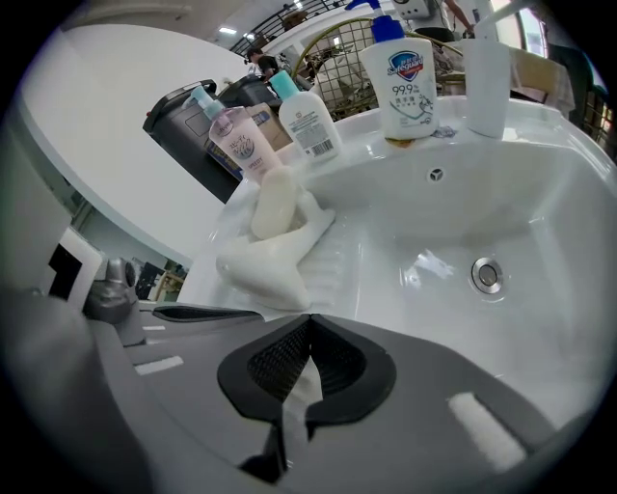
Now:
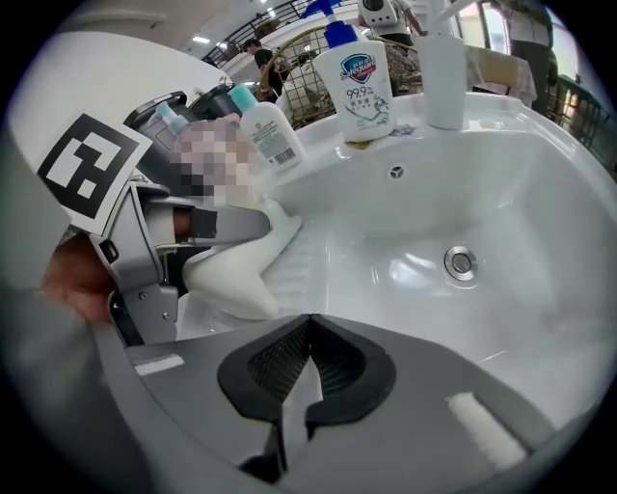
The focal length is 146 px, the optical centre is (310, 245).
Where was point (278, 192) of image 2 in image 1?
[313, 184]
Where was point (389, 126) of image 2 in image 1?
[432, 127]
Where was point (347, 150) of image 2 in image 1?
[386, 147]
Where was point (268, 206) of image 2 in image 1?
[303, 197]
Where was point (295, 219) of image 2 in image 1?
[328, 213]
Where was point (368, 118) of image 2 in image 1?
[412, 116]
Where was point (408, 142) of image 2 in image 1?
[449, 145]
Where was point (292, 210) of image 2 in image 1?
[325, 203]
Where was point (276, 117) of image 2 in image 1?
[317, 107]
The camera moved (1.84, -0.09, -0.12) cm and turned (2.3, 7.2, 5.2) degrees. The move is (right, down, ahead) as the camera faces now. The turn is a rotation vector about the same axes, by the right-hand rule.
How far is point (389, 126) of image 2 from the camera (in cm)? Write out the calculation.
In image 1: (432, 127)
Lens distortion: too large to triangulate
Depth ≈ 13.9 cm
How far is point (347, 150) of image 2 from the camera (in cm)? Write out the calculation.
In image 1: (386, 147)
Lens distortion: too large to triangulate
Depth ≈ 16.9 cm
